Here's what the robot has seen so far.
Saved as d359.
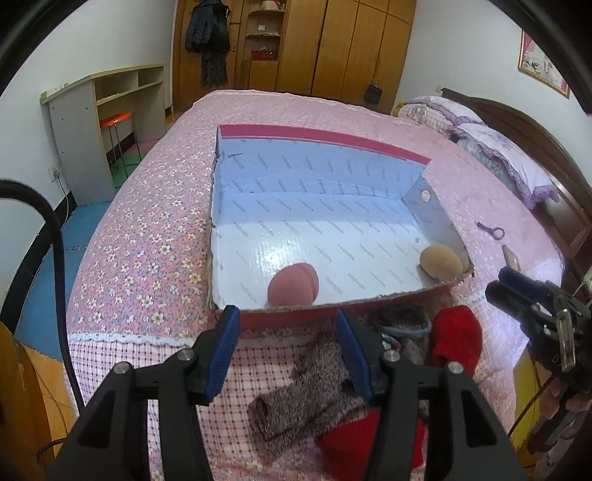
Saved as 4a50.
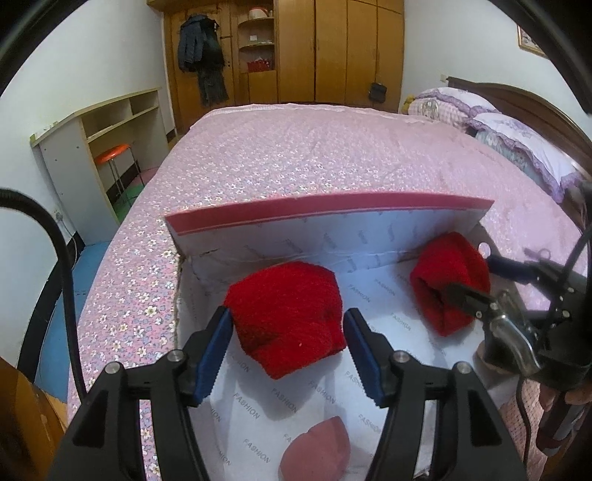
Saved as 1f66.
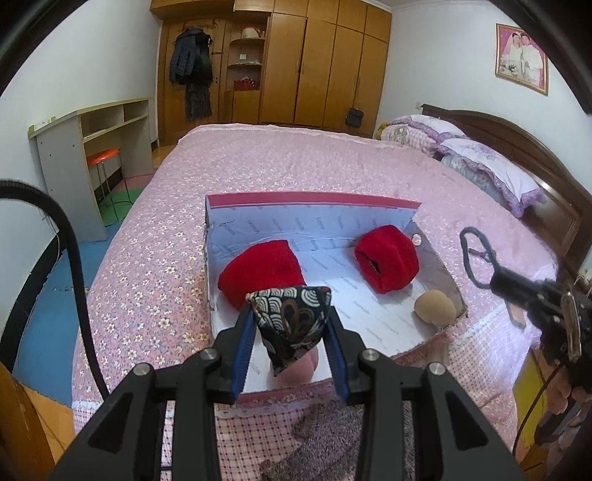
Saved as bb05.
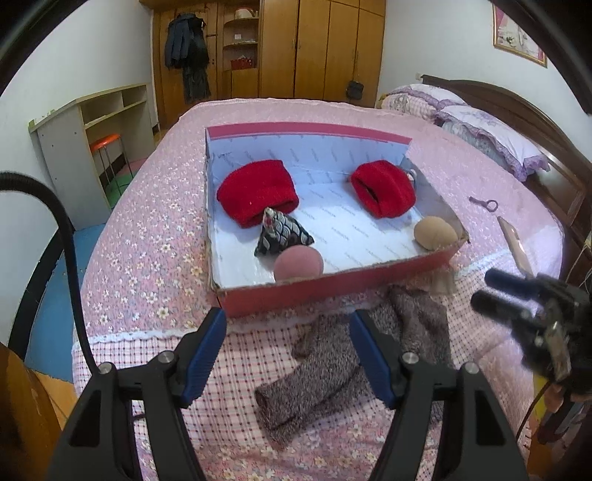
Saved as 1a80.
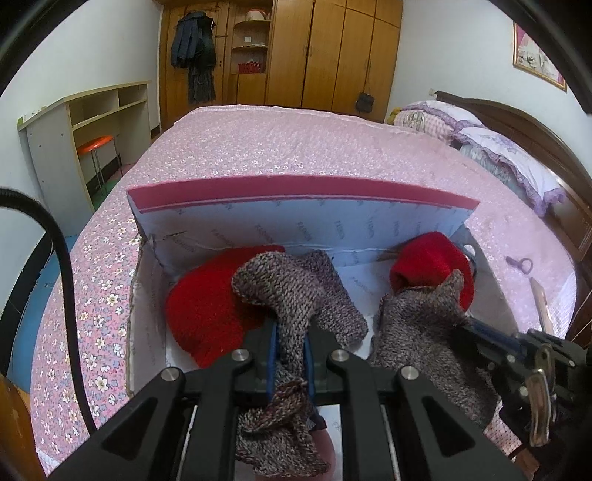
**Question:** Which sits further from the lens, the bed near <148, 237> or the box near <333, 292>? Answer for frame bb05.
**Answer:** the bed

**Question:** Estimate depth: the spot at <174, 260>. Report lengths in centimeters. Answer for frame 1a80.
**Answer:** 13.3 centimeters

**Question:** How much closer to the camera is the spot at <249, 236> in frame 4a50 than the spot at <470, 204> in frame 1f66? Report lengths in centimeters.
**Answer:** 51.1 centimeters

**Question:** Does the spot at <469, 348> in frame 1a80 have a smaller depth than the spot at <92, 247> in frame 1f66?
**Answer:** yes

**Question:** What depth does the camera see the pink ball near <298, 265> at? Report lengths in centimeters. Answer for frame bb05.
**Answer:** 16.9 centimeters

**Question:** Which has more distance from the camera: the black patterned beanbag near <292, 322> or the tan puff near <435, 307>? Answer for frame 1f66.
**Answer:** the tan puff

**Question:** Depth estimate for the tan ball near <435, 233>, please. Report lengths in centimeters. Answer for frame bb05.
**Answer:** 21.7 centimeters

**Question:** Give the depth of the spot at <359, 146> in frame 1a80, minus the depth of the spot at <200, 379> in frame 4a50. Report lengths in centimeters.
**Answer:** 49.5 centimeters

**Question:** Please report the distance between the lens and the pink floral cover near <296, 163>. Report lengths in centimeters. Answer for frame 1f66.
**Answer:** 62.8 centimeters

